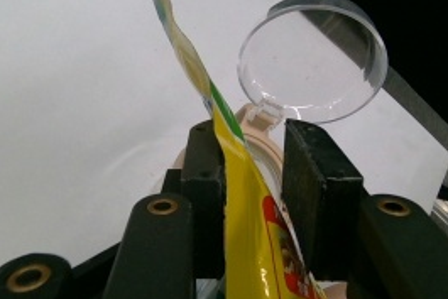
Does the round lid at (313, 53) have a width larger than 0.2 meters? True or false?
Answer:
false
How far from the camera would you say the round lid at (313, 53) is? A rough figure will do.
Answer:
0.20 meters
